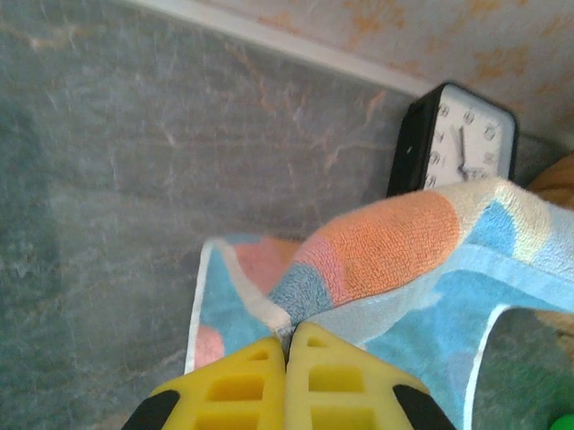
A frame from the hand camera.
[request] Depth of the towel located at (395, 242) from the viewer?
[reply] Around 125 mm
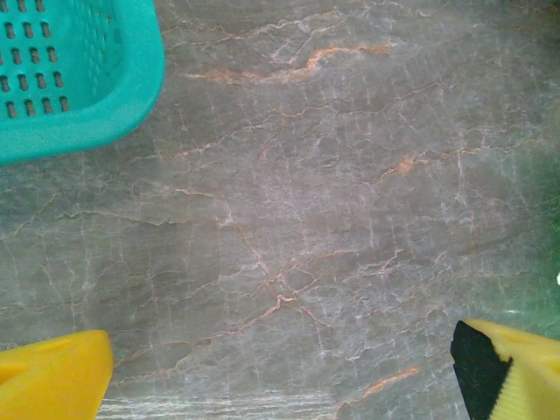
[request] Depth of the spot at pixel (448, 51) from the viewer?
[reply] Around 313 mm
